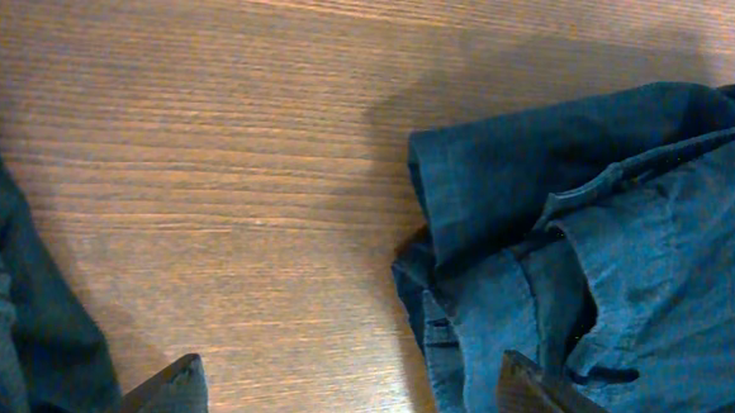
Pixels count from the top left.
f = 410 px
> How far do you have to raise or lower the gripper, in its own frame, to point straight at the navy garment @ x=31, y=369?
down by 5.2 centimetres
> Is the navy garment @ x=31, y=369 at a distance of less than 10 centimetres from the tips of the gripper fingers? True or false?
false
